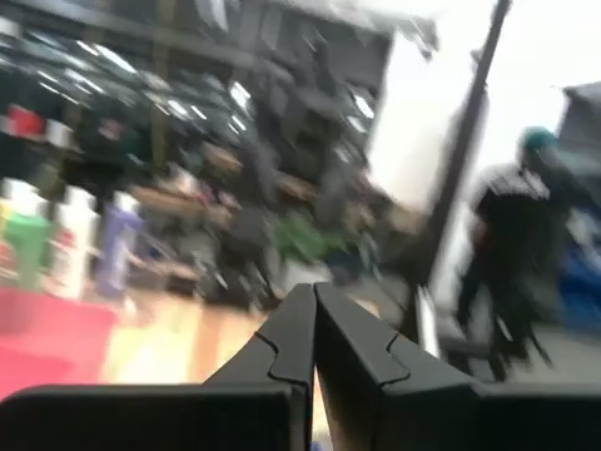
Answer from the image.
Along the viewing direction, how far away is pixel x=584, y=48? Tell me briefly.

The camera is separated from pixel x=584, y=48 by 2.87 m.

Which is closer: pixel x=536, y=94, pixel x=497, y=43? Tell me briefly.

Pixel x=536, y=94 and pixel x=497, y=43 differ in depth, and the closer of them is pixel x=497, y=43.

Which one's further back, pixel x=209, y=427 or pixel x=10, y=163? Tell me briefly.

Of pixel x=209, y=427 and pixel x=10, y=163, the more distant from the viewpoint is pixel x=10, y=163.

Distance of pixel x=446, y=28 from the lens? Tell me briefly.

The camera sees pixel x=446, y=28 at a depth of 3.94 m.

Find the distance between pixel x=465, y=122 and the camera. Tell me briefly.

The distance from the camera to pixel x=465, y=122 is 0.79 m.

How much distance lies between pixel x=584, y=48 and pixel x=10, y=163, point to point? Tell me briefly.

Taking depth into account, pixel x=584, y=48 and pixel x=10, y=163 are 4.84 m apart.

